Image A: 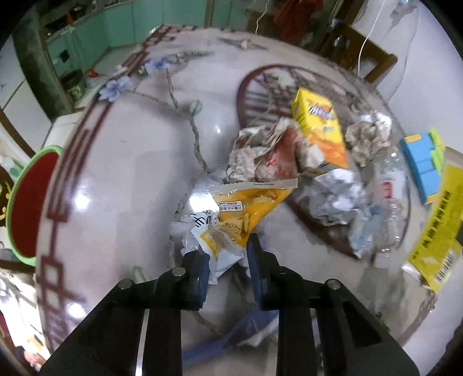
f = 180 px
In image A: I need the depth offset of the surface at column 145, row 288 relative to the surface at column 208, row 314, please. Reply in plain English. About -56 millimetres.
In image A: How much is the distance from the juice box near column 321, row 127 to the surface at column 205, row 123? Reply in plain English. It's about 140 millimetres.
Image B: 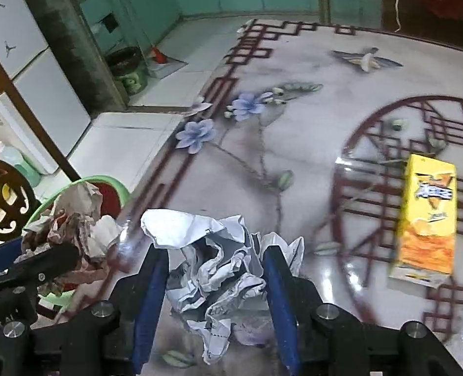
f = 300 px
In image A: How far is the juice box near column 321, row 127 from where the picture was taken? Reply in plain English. Somewhere near 183 millimetres.
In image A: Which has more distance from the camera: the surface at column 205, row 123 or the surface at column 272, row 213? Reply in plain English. Farther: the surface at column 205, row 123
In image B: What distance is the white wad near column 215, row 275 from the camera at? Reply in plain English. Depth: 116 millimetres.
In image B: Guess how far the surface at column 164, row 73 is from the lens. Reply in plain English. Estimated at 1955 millimetres.
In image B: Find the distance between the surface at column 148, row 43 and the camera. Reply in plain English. The surface at column 148, row 43 sits about 1842 millimetres away.
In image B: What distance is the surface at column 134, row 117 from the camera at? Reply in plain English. Around 1736 millimetres.
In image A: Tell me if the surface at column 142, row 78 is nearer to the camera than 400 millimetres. Yes
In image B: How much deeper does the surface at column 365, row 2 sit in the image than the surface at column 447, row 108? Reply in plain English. Roughly 553 millimetres.
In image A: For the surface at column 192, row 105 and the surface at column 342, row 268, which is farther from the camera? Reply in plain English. The surface at column 192, row 105 is further away.
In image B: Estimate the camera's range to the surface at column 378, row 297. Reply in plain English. Approximately 246 millimetres.
